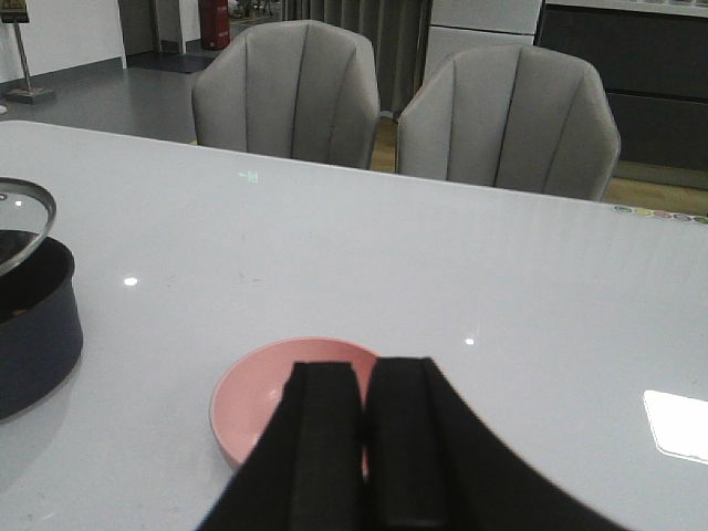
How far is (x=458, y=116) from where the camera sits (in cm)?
127.8

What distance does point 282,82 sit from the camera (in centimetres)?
141.2

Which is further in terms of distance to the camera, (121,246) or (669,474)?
(121,246)

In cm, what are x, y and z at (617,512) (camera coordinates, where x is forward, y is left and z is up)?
(37.1, -18.0, -17.6)

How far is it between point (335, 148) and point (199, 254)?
78.5 centimetres

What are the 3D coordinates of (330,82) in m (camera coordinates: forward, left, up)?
(1.365, 0.052, 0.425)

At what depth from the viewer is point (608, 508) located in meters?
0.375

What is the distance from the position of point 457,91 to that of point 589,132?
0.303 m

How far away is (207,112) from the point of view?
1371 mm

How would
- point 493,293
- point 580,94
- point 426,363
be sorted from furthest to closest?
point 580,94 → point 493,293 → point 426,363

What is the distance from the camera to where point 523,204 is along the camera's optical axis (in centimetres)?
83.8

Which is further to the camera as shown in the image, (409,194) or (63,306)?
(409,194)

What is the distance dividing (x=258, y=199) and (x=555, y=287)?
0.422 meters

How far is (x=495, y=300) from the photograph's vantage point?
1.954 feet

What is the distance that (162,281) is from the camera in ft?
1.928

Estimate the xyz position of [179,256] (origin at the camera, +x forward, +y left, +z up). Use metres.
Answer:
(0.639, 0.200, -0.004)

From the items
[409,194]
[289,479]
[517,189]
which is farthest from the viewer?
[517,189]

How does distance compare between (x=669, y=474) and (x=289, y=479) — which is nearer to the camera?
(x=289, y=479)

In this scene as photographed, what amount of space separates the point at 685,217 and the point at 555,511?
89.5cm

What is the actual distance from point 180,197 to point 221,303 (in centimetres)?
28.7

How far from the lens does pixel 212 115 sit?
4.522ft

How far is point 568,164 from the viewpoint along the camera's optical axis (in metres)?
1.203

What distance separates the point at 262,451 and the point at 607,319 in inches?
22.50
